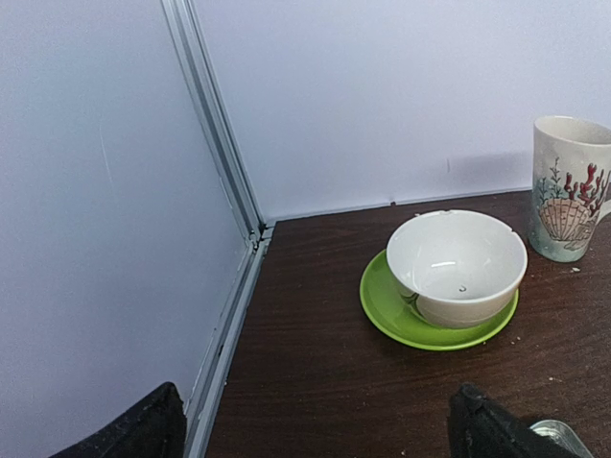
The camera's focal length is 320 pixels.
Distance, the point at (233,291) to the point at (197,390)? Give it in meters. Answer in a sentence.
distance from the point at (233,291) to the point at (197,390) is roughly 0.143 m
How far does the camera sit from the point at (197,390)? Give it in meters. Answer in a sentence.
The camera sees the point at (197,390) at a depth of 0.275 m.
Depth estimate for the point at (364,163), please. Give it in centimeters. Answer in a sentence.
The estimated depth of the point at (364,163) from the camera is 45.9 cm.
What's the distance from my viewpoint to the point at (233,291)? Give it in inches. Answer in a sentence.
Looking through the camera, the point at (233,291) is about 15.5 in away.
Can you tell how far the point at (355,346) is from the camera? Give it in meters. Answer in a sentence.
Relative to the camera, the point at (355,346) sits at a depth of 0.268 m.
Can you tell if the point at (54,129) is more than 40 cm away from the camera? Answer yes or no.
No.
